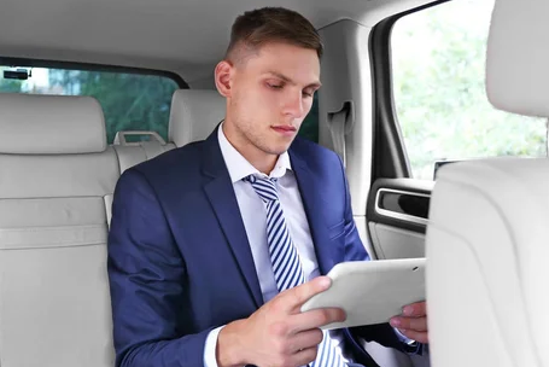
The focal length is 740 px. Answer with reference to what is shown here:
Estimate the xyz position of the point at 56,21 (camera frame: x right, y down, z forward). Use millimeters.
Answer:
(-786, -585, 2652)

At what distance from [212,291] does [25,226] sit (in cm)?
69

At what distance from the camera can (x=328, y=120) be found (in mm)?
2795

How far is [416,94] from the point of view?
8.58 ft

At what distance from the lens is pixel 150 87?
3.49 meters

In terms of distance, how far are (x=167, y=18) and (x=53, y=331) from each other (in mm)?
1318

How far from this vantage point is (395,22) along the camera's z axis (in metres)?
2.66

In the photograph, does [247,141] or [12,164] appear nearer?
[247,141]

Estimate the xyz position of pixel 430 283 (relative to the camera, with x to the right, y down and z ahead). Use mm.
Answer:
(177, 114, 857)

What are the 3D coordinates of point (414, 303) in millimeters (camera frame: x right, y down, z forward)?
(246, 212, 1321)

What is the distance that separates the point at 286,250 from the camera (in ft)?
5.05

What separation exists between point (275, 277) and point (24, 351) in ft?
2.42

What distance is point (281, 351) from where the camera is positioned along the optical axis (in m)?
1.17

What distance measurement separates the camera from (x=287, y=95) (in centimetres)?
170

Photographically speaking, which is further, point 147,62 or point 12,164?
point 147,62

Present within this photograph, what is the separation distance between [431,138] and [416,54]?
0.29m

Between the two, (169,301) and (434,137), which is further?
(434,137)

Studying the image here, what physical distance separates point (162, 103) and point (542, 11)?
2857mm

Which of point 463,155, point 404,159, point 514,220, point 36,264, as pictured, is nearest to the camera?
point 514,220

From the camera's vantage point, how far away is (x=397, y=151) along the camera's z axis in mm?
2713

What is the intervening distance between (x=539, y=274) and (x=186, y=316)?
923 millimetres

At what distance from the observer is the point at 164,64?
331 cm

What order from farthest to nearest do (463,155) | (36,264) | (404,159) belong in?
(404,159), (463,155), (36,264)
